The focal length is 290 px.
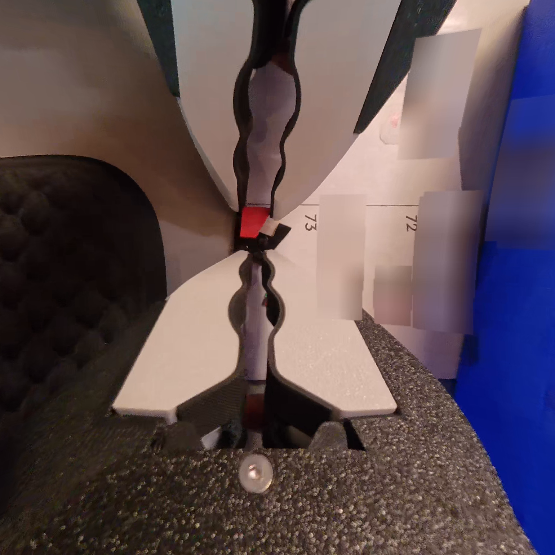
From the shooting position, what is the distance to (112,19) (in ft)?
0.526

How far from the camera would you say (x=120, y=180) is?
14.3 centimetres

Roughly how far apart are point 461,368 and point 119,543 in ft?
0.539

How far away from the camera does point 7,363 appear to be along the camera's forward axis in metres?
0.122

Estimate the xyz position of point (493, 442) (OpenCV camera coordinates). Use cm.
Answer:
(8.7, 6.7, 12.4)

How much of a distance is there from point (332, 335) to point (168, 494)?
0.175 ft

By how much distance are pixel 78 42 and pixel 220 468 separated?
22.4 cm

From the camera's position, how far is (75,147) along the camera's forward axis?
15.2 cm

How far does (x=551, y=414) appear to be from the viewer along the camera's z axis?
103 mm

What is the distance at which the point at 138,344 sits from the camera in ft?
0.253

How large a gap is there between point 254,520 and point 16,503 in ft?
0.133

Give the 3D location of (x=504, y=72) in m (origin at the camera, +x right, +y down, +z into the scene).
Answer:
(0.134, -0.122, 0.179)

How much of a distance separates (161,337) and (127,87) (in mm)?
156

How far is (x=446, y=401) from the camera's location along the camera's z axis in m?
0.069

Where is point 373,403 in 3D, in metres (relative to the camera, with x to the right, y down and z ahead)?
(0.021, 0.028, 0.067)

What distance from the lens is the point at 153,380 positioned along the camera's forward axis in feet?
0.224

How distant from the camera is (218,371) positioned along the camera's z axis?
0.071m

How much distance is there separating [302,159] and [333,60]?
1.28 inches
